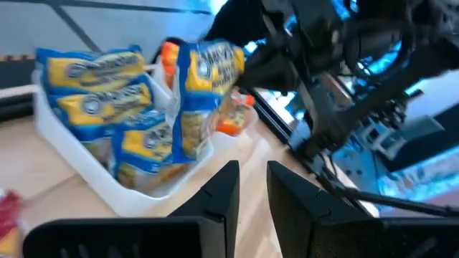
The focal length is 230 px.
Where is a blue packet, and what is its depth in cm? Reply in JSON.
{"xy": [209, 60], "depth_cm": 23.2}
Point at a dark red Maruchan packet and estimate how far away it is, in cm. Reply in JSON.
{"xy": [10, 200], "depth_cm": 14.8}
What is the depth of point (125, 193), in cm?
25.0
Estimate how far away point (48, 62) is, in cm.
23.6
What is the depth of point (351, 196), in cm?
63.8
